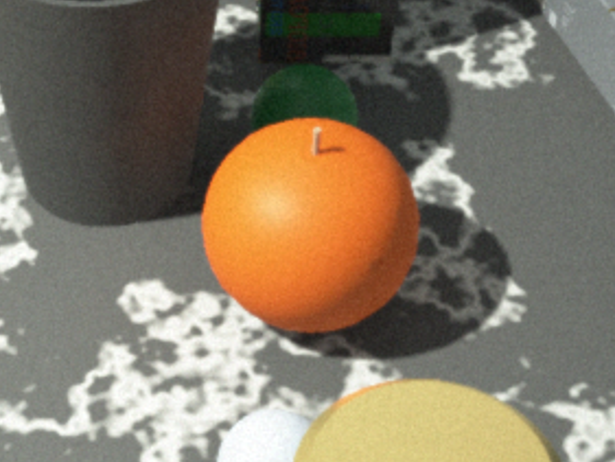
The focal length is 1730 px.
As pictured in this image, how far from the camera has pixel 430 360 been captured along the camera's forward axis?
0.59 m

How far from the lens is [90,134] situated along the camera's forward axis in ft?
1.92

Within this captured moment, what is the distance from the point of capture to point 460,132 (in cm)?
66.9

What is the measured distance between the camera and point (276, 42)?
684 millimetres

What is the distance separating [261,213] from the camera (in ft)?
1.81

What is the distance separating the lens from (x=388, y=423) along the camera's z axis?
0.42 metres

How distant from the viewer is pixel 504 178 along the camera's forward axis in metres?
0.65

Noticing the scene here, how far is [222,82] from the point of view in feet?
2.24

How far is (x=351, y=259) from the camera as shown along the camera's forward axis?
553 millimetres
